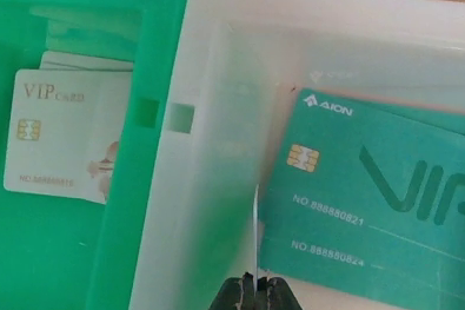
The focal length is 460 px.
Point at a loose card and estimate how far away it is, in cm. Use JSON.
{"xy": [61, 136], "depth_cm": 19.8}
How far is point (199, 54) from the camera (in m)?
0.110
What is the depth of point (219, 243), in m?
0.135
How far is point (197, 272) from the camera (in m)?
0.120
